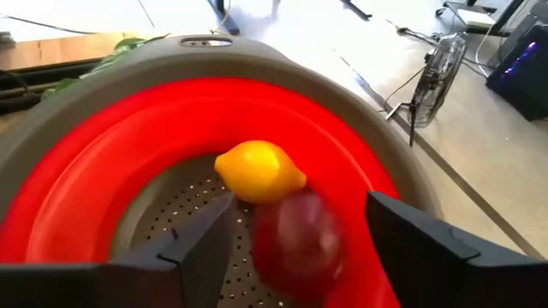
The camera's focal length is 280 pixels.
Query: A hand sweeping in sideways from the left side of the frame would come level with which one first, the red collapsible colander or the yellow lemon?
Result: the red collapsible colander
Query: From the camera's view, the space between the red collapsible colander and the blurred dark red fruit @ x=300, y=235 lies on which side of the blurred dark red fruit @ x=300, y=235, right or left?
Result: left
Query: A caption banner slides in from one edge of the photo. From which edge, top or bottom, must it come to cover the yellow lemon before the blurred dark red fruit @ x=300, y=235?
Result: top
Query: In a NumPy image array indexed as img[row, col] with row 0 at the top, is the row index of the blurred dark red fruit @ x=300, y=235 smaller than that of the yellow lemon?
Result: no
